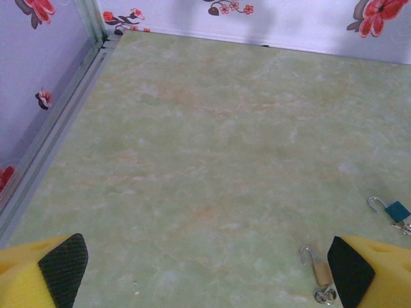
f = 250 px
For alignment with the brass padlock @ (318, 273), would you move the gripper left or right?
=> right
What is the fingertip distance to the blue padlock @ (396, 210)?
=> about 40.1cm
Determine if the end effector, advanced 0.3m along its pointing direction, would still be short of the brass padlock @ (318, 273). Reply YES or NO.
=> NO
